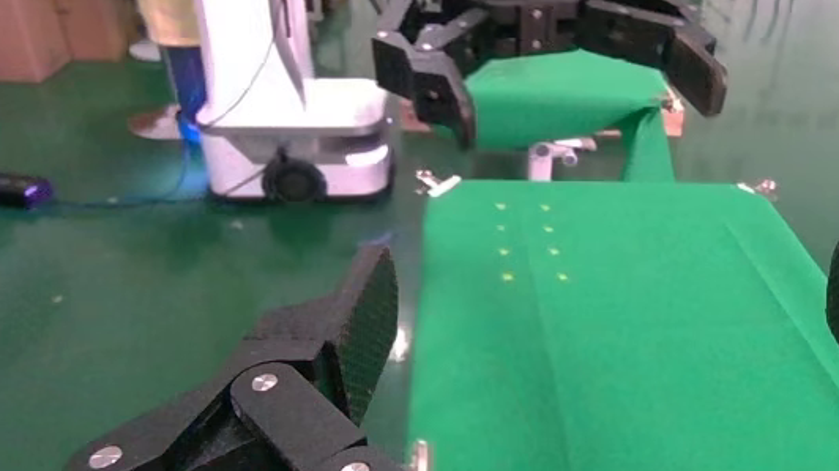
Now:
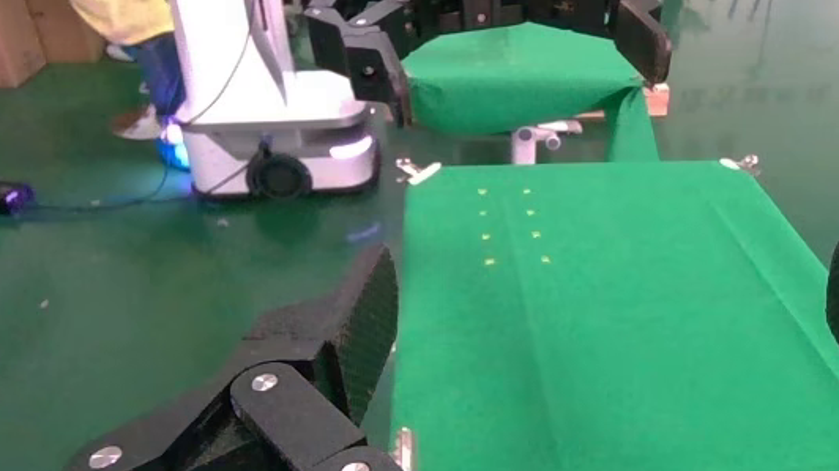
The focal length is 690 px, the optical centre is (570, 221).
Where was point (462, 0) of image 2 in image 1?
[520, 27]
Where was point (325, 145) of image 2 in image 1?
[341, 153]
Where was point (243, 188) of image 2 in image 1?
[259, 191]
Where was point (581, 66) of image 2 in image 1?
[601, 85]
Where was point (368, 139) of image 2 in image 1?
[384, 148]
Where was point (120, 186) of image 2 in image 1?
[137, 185]
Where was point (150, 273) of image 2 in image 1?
[163, 272]
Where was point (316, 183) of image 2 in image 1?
[330, 190]
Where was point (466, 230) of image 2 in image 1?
[484, 245]
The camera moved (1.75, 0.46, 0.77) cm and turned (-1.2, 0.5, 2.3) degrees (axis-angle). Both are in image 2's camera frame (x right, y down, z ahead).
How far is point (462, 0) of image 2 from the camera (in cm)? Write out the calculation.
In image 1: (520, 27)
Lens distortion: small
Corrected for the turn = (520, 27) rotated by (1.2, -0.5, -2.3) degrees = (506, 13)
Disparity in x = 506 - 462 = 44 px
Pixels from centre = 506 - 570 = -64 px
Depth = (focal length * move right - pixels from centre * move ahead) / disparity = (690 * 1.75 - (-64) * 0.77) / 44 = (1207.5 - (-49.28)) / 44 = 1256.78 / 44 = 28.6 cm
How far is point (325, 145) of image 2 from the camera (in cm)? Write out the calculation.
In image 1: (341, 153)
Lens distortion: small
Corrected for the turn = (341, 153) rotated by (1.2, -0.5, -2.3) degrees = (331, 148)
Disparity in x = 331 - 325 = 6 px, too small to triangulate
Estimated depth ≈ 198.4 cm
